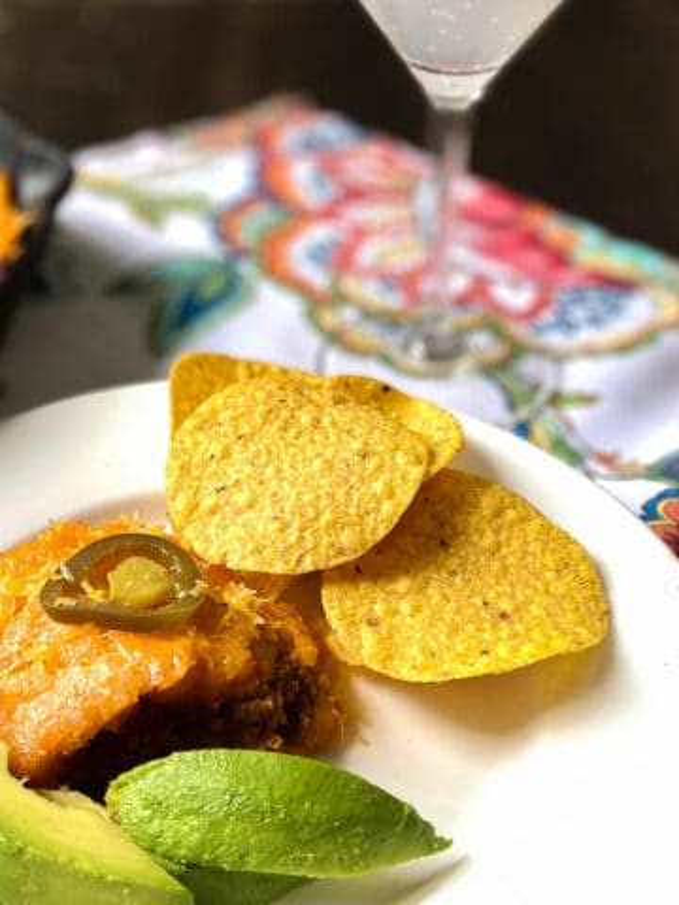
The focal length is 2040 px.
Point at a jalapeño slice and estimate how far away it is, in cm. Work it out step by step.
Position in the image: (142, 602)
Edges: (40, 592), (202, 581)
Span in the image = √((202 - 40)² + (592 - 581)²) = 162 px
Real span ≈ 3.7 cm
Distance = focal length · real span / span in the image = 2040 · 3.7 / 162 = 46.6 cm
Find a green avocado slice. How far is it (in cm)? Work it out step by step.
Position in the image: (268, 813)
Edges: (106, 794), (449, 843)
Span in the image = √((449 - 106)² + (843 - 794)²) = 346 px
Real span ≈ 7.2 cm
Distance = focal length · real span / span in the image = 2040 · 7.2 / 346 = 42.5 cm
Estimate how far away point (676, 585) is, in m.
0.486
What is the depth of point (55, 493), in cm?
51.6
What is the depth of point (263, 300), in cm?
66.4
